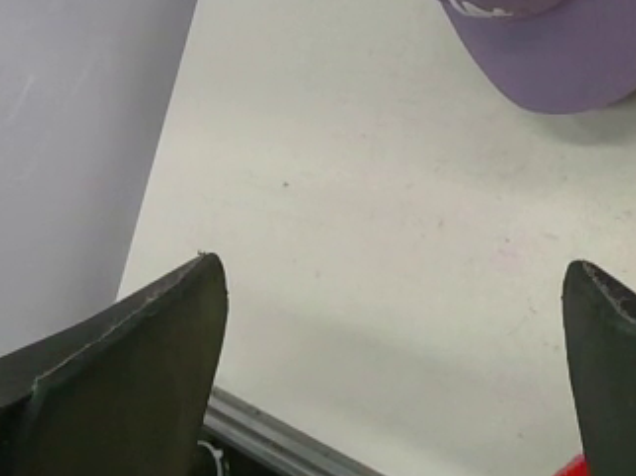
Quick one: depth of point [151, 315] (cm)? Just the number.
11.4
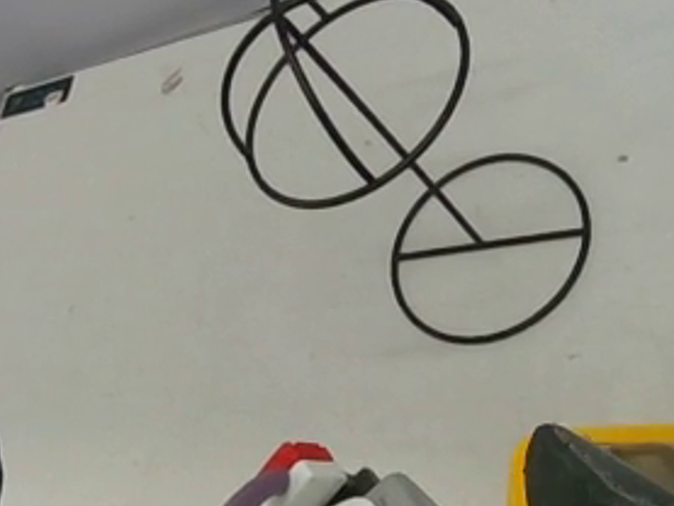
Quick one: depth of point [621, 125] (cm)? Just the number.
65.5
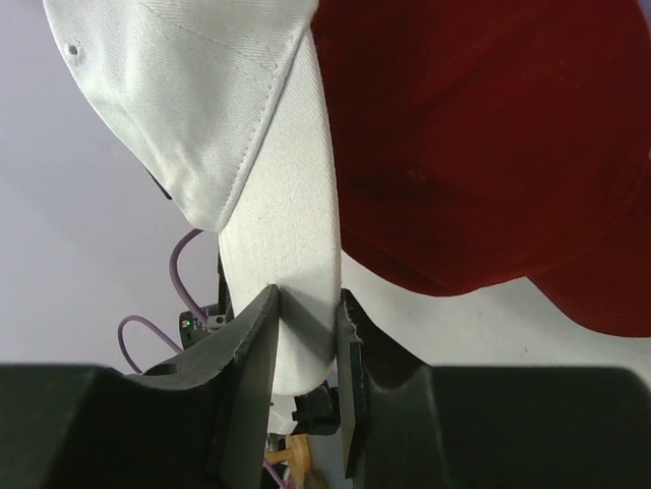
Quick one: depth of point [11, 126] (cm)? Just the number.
63.9
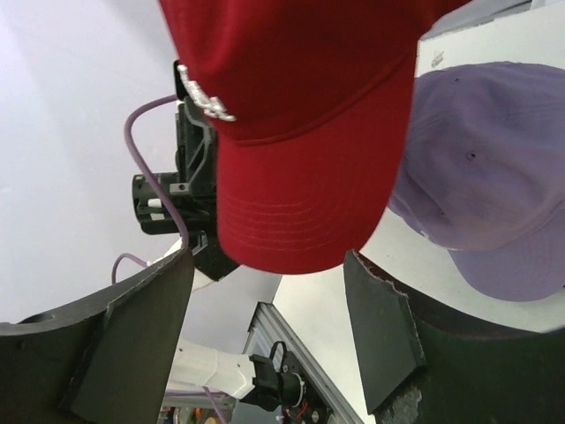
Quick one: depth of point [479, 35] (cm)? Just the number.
58.9
